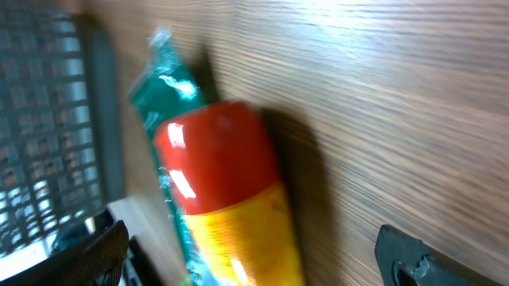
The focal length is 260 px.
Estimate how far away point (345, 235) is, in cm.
13.4
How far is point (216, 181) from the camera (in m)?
0.123
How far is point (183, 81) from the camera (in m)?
0.192
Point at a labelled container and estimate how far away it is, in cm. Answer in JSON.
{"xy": [211, 142], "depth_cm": 12.3}
